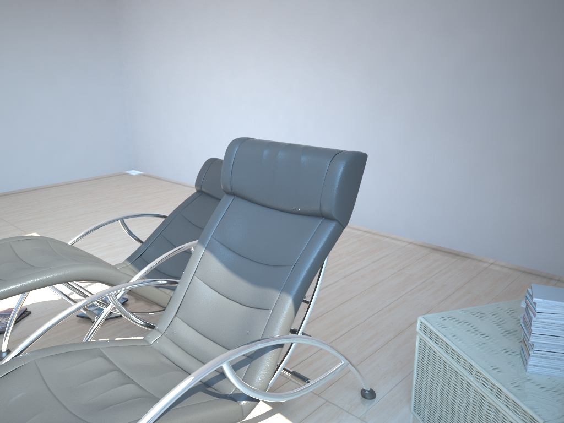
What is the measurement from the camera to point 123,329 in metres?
3.11

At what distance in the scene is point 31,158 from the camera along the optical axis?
6599 millimetres

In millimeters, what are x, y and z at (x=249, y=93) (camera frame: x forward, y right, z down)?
(5615, -377, -1358)

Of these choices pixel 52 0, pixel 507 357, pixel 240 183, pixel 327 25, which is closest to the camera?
pixel 507 357

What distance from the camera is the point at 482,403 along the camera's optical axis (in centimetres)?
182

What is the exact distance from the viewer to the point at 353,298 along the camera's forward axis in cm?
349

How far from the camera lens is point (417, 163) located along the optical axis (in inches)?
171

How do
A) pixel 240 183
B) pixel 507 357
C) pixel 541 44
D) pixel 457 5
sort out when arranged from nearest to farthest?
pixel 507 357 < pixel 240 183 < pixel 541 44 < pixel 457 5

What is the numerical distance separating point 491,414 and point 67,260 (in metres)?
1.96

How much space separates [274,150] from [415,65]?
246 cm

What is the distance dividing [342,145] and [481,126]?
139 cm

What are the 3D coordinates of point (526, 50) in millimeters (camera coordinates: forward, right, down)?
(3560, 1785, -1174)

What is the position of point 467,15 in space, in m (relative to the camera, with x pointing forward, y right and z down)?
(3.79, 1.44, -1.52)

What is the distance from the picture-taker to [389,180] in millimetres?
4584

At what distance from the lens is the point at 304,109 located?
5103mm

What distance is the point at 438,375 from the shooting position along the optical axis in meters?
2.10

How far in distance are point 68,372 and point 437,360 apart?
4.87ft

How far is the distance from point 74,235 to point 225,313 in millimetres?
3278

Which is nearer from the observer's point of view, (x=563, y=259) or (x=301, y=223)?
(x=301, y=223)

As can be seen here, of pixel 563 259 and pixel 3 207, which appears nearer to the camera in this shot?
pixel 563 259

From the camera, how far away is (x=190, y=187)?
22.2ft

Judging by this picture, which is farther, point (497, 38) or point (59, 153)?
point (59, 153)

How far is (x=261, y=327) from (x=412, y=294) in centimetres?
189
